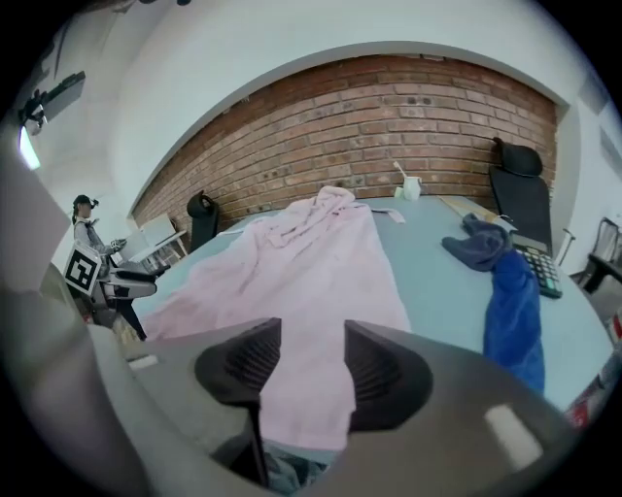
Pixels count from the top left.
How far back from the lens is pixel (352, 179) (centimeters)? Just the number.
65.7
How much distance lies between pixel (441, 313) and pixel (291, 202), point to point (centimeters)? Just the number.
80.4
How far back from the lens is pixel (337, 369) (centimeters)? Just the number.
12.2
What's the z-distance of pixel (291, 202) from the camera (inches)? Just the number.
31.9
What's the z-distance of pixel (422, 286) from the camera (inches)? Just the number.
7.3
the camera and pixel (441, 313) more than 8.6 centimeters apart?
Yes
